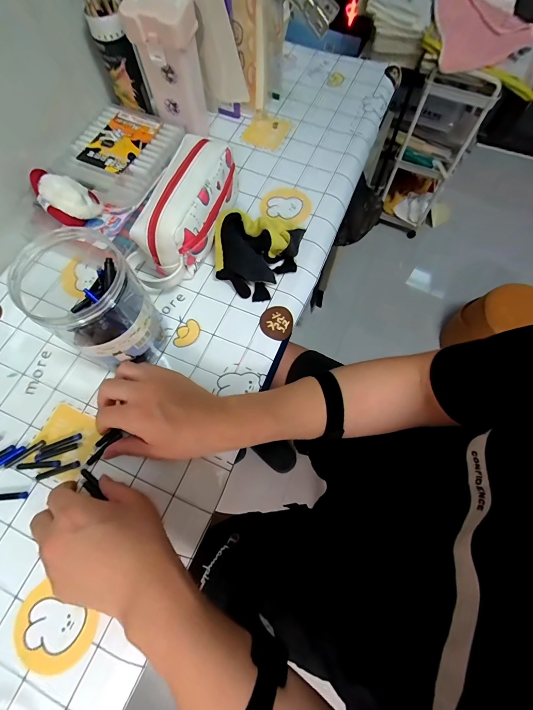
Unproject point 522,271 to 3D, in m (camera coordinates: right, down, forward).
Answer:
(1.094, -0.357, 1.363)

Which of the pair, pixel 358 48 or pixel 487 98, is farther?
pixel 358 48

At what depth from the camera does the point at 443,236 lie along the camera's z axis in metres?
1.451

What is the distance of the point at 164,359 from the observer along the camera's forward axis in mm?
412

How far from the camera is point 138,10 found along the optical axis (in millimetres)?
394

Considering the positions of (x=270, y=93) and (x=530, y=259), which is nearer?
(x=270, y=93)

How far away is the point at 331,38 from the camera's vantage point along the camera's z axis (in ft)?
3.658

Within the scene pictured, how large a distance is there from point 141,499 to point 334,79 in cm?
79.8

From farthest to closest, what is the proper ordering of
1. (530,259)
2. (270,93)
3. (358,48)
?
(530,259) → (358,48) → (270,93)

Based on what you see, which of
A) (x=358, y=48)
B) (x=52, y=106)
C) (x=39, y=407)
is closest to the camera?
(x=39, y=407)

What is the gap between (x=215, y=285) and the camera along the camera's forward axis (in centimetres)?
45.2

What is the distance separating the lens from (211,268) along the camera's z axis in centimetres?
46.7

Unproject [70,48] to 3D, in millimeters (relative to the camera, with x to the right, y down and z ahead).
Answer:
(-272, -426, 443)

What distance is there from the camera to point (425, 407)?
359mm

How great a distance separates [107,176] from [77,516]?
1.499 feet

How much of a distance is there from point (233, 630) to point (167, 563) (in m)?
0.080

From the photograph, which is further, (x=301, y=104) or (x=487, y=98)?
(x=487, y=98)

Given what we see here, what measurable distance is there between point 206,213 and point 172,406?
0.837 ft

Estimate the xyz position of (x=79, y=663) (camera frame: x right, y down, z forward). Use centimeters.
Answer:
(-17.5, 29.0, 30.0)

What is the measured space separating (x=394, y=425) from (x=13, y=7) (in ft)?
2.182

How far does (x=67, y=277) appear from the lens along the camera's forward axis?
0.457 metres

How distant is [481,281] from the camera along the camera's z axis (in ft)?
4.676

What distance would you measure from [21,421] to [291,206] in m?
0.479
